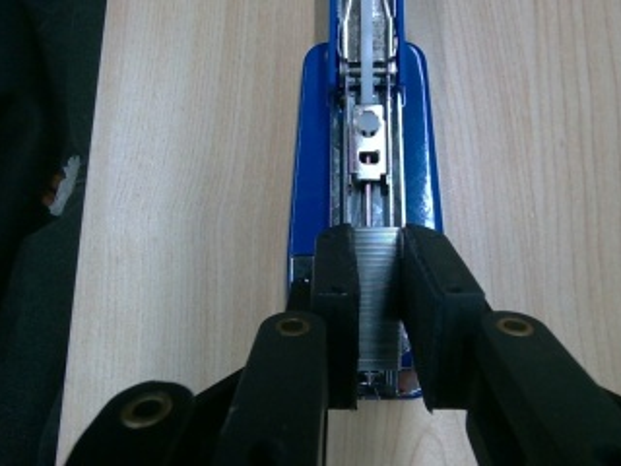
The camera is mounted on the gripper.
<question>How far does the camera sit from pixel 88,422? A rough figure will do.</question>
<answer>around 16 centimeters</answer>
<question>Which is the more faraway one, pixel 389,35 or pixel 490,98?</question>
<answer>pixel 490,98</answer>
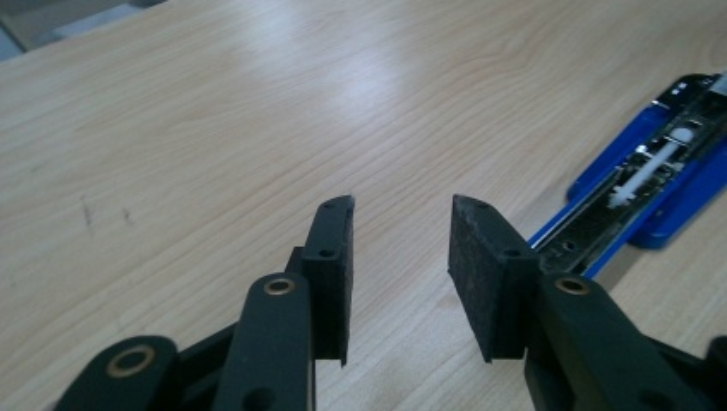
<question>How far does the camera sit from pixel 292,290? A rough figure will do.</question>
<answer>around 7 centimeters</answer>
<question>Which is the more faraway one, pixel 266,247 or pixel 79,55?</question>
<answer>pixel 79,55</answer>
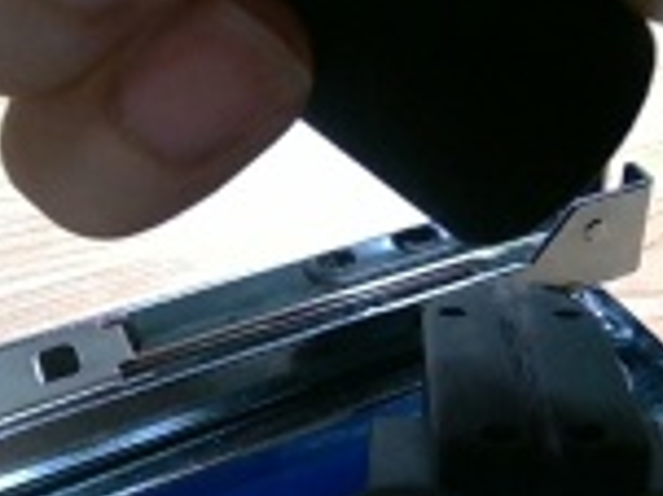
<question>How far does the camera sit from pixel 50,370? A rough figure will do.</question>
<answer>around 10 centimeters</answer>
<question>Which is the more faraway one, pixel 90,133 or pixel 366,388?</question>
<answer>pixel 366,388</answer>
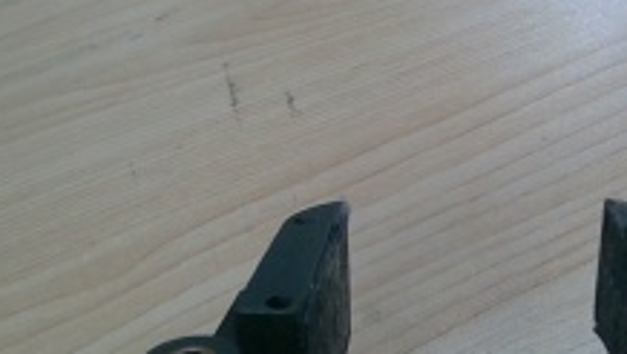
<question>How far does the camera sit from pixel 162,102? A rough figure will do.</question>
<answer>around 27 centimeters</answer>
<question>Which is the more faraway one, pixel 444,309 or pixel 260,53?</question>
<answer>pixel 260,53</answer>
